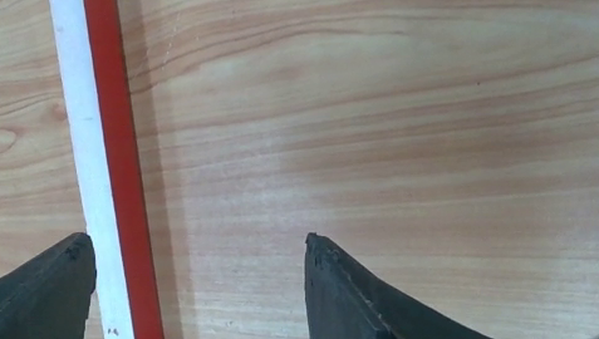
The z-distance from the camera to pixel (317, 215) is 20 cm.
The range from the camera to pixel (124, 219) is 21 cm.
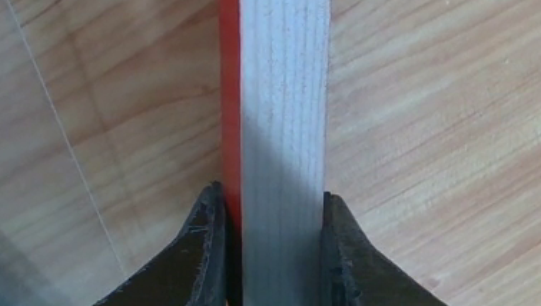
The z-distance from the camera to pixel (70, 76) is 13 cm.
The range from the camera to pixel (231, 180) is 13 cm.
